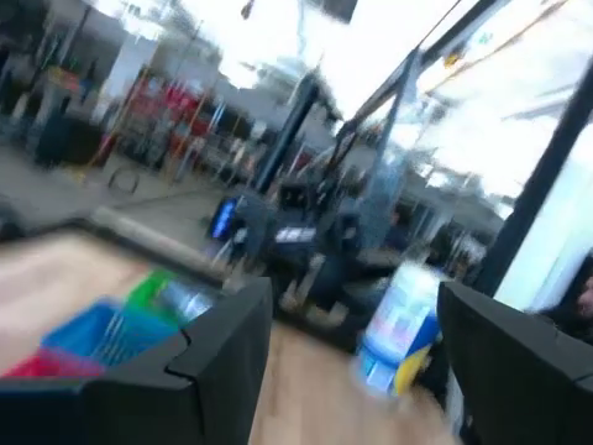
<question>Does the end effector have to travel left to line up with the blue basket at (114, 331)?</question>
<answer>yes</answer>
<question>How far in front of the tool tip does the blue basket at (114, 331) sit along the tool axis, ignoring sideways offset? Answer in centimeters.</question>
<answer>~25.7 centimeters</answer>
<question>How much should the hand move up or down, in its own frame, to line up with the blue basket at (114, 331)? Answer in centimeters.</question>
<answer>19.1 centimeters down</answer>
